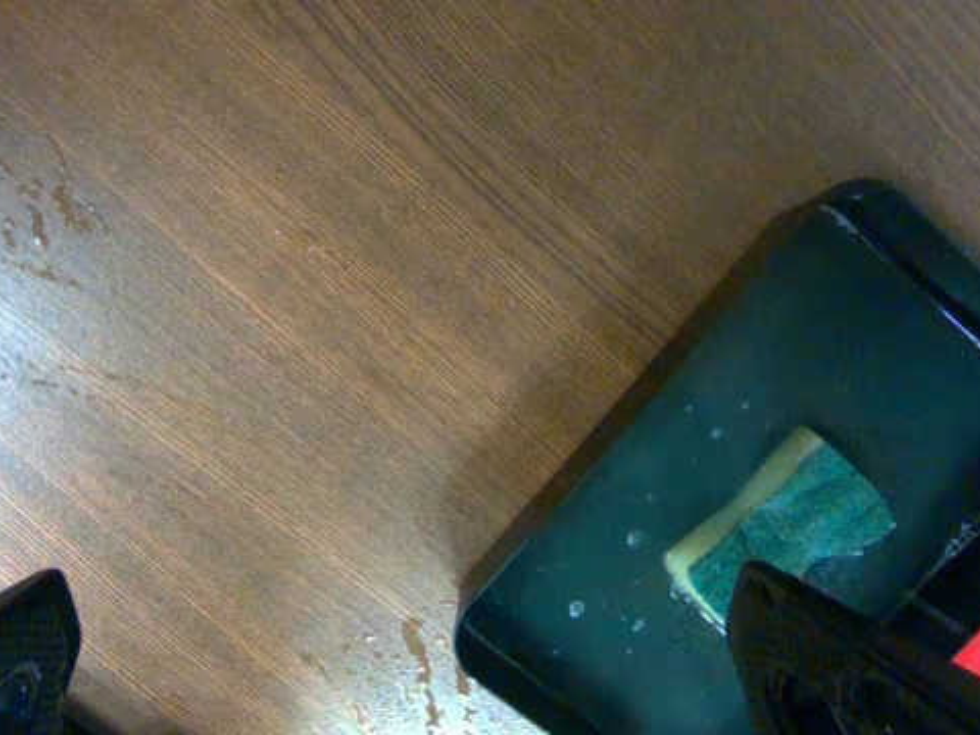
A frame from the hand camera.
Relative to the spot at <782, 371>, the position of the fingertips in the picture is lower.
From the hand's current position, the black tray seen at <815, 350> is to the right.
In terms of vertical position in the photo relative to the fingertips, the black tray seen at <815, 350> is further up.
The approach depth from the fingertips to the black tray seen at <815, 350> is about 8.4 inches.
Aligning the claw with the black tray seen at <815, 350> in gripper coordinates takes 7.6 inches right and 2.2 inches down.
